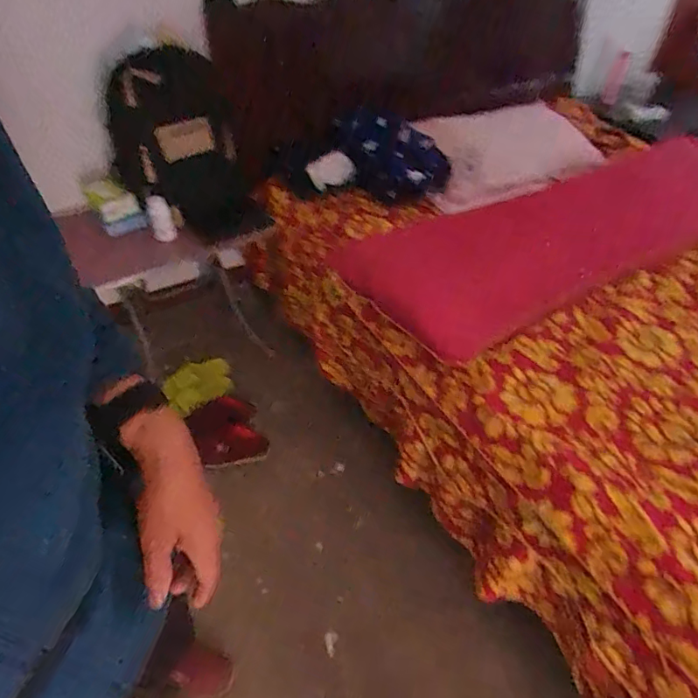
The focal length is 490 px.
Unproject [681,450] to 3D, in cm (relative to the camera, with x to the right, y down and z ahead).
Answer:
(61.3, 18.6, 90.7)

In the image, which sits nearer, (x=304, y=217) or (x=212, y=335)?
(x=304, y=217)

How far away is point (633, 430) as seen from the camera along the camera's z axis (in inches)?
36.90

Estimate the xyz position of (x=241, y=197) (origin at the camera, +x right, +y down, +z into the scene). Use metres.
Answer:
(-0.327, -0.464, 1.503)

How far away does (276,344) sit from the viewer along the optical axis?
1.639 m

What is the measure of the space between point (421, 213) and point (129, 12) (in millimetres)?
863

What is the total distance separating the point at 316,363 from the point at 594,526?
950 millimetres

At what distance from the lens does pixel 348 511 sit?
1364 millimetres

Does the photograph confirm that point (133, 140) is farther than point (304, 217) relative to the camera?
No

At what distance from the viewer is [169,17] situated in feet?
3.837

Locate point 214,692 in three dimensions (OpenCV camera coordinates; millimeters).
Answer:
(-278, 711, 1019)

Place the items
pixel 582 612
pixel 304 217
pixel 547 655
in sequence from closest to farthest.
pixel 582 612
pixel 547 655
pixel 304 217

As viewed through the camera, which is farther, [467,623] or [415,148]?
[415,148]

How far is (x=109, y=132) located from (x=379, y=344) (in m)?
0.840

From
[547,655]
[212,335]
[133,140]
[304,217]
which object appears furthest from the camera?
[212,335]

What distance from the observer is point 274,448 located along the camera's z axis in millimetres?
1485

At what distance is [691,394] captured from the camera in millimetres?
1020

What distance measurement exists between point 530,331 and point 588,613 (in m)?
0.551

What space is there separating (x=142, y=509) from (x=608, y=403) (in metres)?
0.896

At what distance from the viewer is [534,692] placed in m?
1.020

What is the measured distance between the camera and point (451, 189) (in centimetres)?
160.7

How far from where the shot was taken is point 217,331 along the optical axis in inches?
68.06

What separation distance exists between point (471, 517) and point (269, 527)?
1.858 feet
